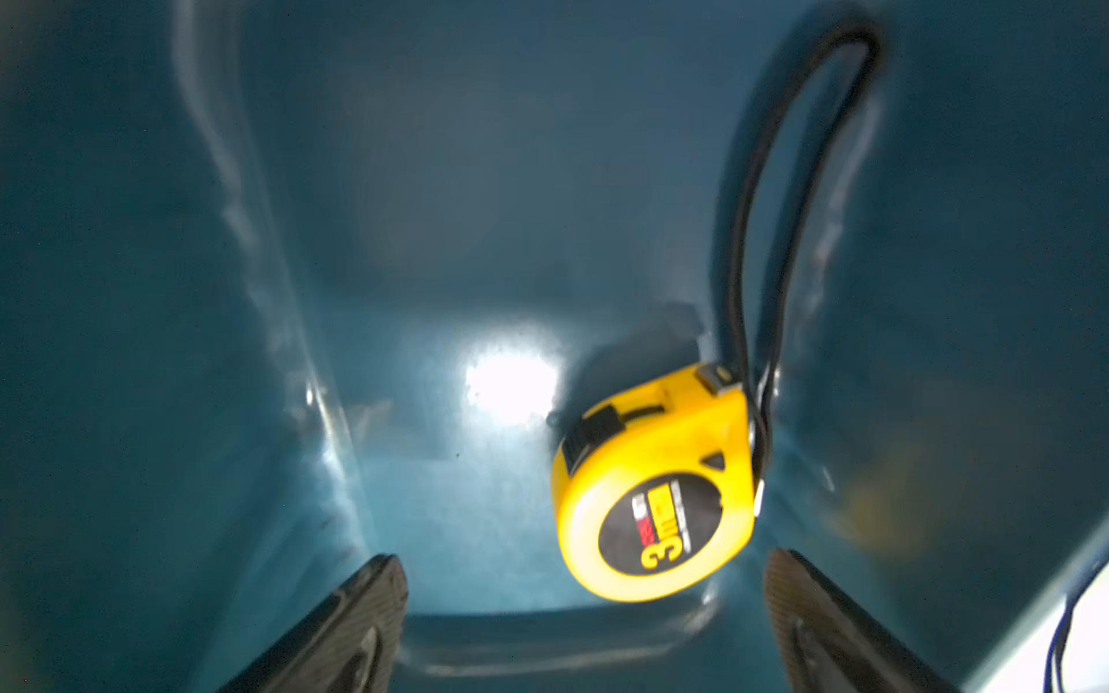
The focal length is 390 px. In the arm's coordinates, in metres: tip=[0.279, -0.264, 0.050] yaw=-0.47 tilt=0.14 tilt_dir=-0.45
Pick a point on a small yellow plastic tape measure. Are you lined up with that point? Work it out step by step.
Small yellow plastic tape measure: pixel (654, 498)
Where the gripper would land: (563, 542)
Error right in the picture ≈ 0.023 m
Error up in the picture ≈ 0.012 m
Picture right, in the arm's axes = (cos(yaw), sin(yaw)) = (cos(-0.47), sin(-0.47)) = (0.892, -0.453)
Picture up, in the arm's axes = (-sin(yaw), cos(yaw)) = (0.453, 0.892)
Move = error right × picture right + error up × picture up = 0.023 × (0.892, -0.453) + 0.012 × (0.453, 0.892) = (0.026, 0.000) m
Goal = tip + move = (0.279, -0.264) + (0.026, 0.000) = (0.305, -0.264) m
Length of the move = √(0.026² + 0.000²) = 0.026 m
Lined up (within 0.02 m)? 0.026 ≥ 0.02, so no
